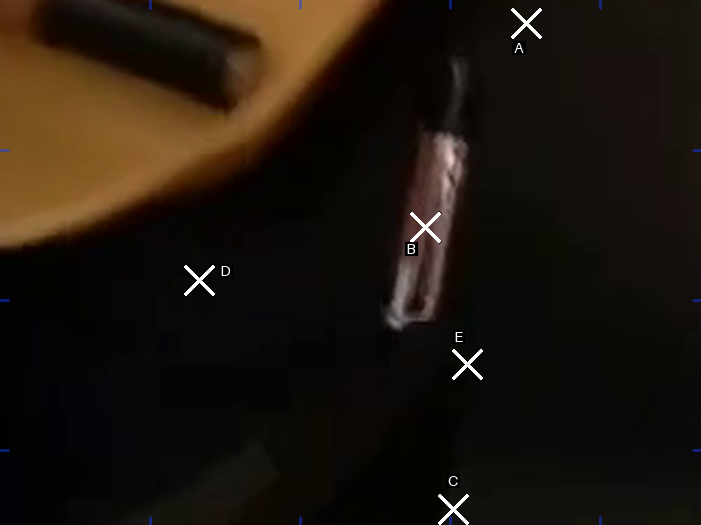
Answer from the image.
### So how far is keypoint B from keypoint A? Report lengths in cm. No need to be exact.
4cm

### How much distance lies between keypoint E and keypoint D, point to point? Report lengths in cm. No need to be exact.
5cm

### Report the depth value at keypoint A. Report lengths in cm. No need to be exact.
15cm

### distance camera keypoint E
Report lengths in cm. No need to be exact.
15cm

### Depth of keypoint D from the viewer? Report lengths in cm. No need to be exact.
16cm

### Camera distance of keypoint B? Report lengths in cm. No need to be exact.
15cm

